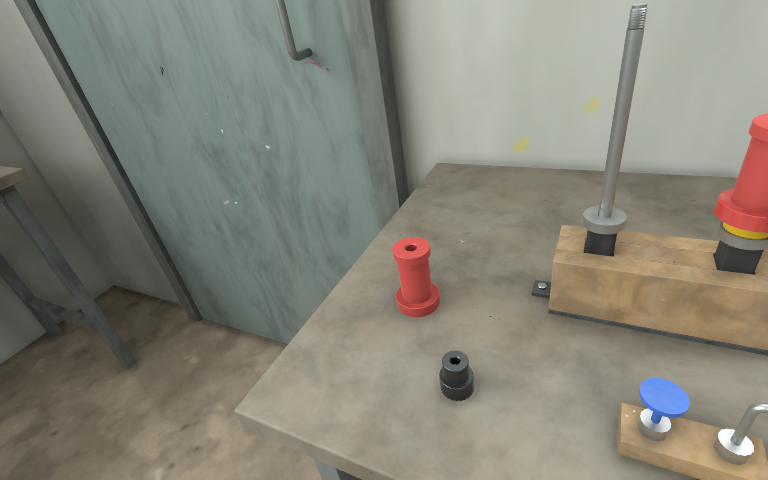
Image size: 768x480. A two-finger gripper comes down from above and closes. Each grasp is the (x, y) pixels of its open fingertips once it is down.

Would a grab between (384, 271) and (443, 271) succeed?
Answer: Yes

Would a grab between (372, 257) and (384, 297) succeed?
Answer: No

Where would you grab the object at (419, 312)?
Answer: [[386, 274], [440, 267]]

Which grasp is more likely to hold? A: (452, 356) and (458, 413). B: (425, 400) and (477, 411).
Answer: A

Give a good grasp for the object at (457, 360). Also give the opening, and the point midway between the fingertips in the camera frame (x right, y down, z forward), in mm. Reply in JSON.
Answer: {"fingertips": [[428, 383], [485, 382]], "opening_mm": 53, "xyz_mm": [68, 134, 389]}

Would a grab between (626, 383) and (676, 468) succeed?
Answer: Yes

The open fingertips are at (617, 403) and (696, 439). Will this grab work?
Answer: Yes

